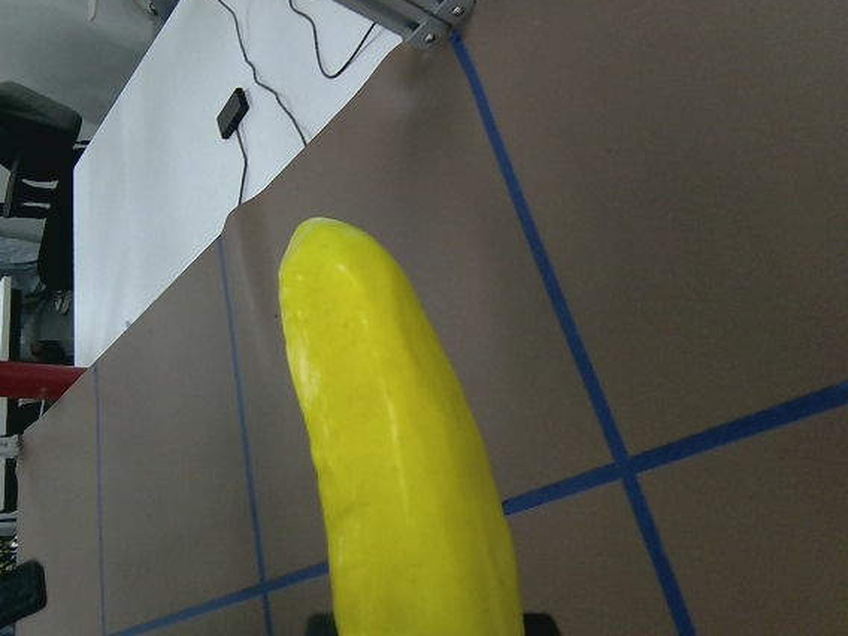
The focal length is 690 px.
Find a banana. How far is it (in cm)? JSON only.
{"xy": [418, 530], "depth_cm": 13.8}
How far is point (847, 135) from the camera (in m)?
0.342
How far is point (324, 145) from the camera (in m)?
0.683
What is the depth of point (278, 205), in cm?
73.0
